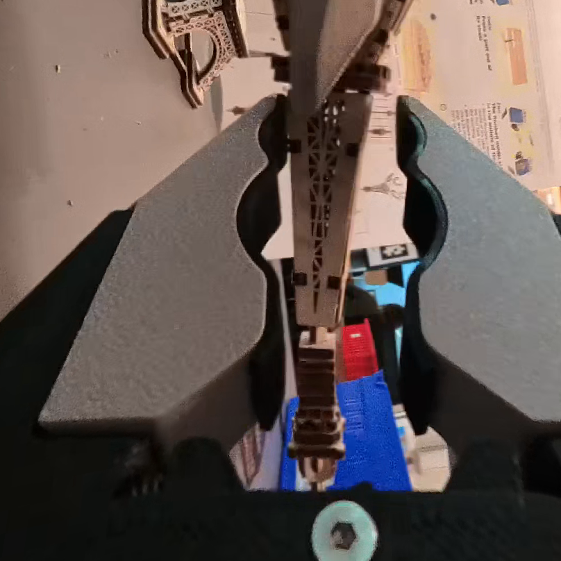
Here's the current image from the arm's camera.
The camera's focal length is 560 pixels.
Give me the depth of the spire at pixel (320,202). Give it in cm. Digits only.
13.8
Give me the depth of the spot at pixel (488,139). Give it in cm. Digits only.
51.7
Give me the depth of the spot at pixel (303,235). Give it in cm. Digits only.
14.2
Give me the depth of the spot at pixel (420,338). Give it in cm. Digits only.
7.4
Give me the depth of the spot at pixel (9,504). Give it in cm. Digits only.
6.6
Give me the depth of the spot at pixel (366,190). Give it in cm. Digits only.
43.1
